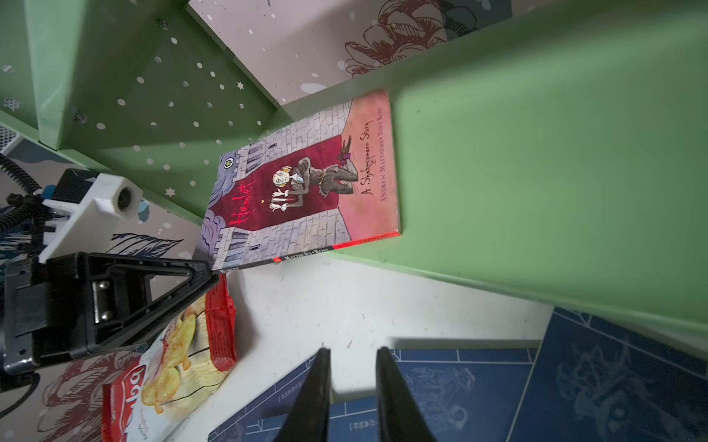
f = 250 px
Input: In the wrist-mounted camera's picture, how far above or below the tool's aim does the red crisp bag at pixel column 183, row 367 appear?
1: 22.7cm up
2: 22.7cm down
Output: 2
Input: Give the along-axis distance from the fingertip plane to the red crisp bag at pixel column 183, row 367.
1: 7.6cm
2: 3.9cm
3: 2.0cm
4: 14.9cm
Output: 4
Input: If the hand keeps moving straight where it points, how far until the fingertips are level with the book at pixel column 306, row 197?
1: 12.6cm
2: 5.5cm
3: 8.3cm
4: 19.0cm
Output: 1
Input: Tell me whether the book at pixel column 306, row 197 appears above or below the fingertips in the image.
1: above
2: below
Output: 1
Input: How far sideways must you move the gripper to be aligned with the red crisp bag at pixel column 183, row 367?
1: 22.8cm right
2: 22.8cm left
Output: 2
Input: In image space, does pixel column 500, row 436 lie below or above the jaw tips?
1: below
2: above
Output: 1
